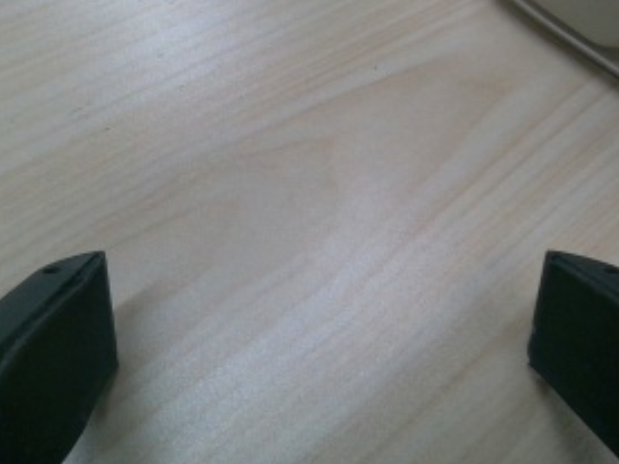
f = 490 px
Estimate how far from the lens the surface at (75,5) is.
Options: 21 mm | 77 mm | 40 mm | 149 mm
149 mm
I'm wondering how far the surface at (521,133) is from the surface at (79,178).
Options: 115 mm | 58 mm
115 mm
How far is the surface at (501,252) from me, looking through this camera?
Options: 115 mm | 216 mm
115 mm
From this vantage point, how far off is the surface at (79,178)?
Options: 232 mm | 59 mm | 117 mm
117 mm
The surface at (521,133) — depth?
Options: 68 mm | 134 mm
134 mm
What is the direct line distance between the surface at (75,5) and the surface at (86,45)? A rough figure will do.
20 mm
What's the depth of the surface at (86,45) in this frame?
Options: 140 mm | 252 mm
140 mm
